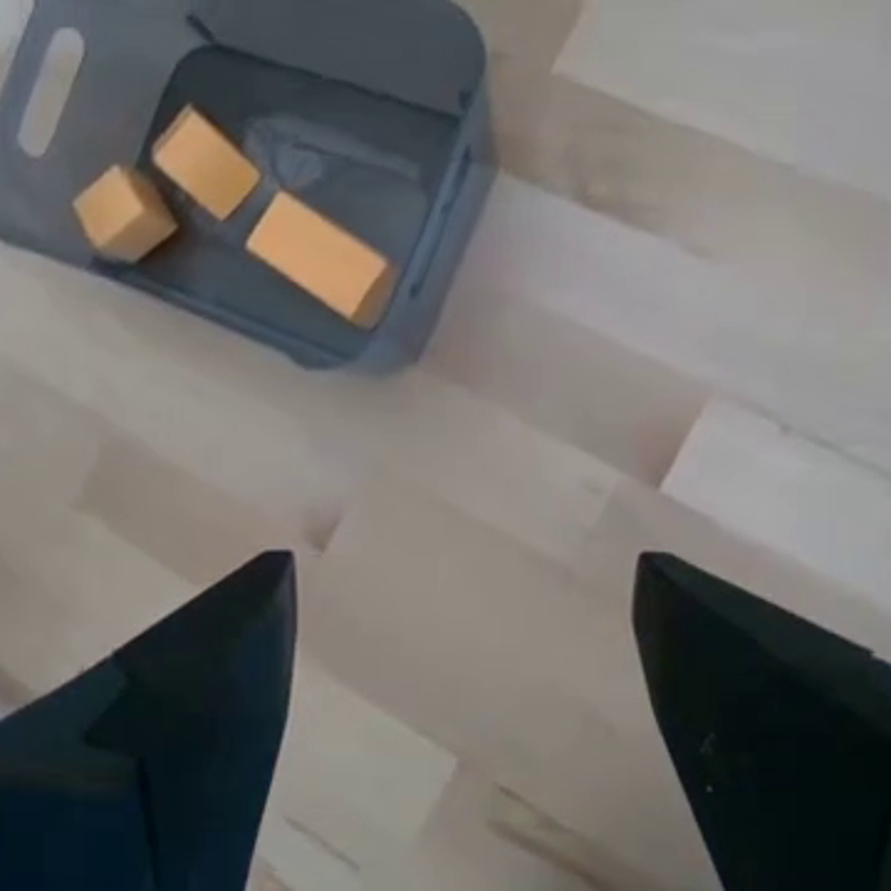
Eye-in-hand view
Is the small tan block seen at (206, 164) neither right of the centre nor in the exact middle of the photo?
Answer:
Yes
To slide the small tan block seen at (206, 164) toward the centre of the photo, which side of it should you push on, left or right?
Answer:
Left
